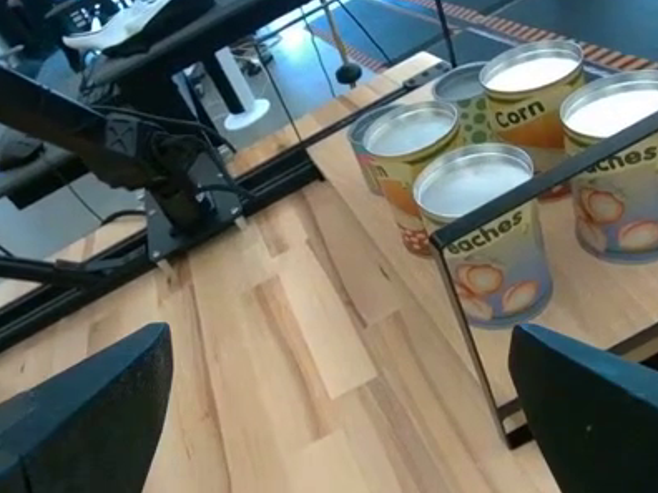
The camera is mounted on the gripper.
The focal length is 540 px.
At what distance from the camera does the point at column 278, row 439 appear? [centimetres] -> 41.0 centimetres from the camera.
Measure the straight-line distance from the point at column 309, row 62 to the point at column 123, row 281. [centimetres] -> Just about 287.7 centimetres.
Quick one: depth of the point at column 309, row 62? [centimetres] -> 328.4 centimetres or so.
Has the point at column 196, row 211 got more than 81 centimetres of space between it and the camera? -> Nope.
